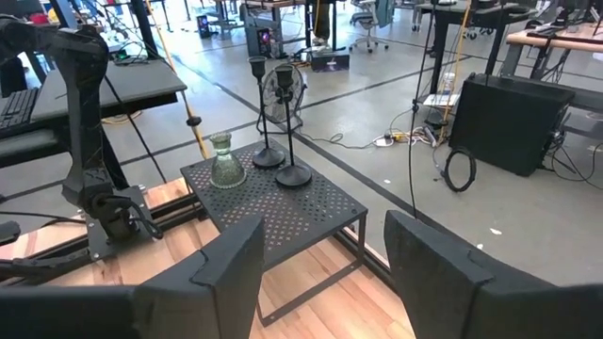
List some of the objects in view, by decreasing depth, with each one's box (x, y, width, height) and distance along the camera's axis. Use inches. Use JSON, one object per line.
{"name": "black computer tower", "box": [196, 15, 17, 24], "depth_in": 221.6}
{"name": "black computer tower", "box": [245, 26, 26, 32], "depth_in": 196.3}
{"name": "large black box", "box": [310, 50, 40, 23], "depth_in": 170.7}
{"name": "black keyboard", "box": [527, 25, 38, 14], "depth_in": 82.3}
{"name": "black computer tower", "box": [449, 74, 125, 102], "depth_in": 80.6}
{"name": "black candle holder", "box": [248, 56, 37, 113], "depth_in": 24.4}
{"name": "black candle holder", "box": [275, 64, 37, 124], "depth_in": 22.2}
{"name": "green glass vase", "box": [209, 132, 37, 57], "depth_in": 21.7}

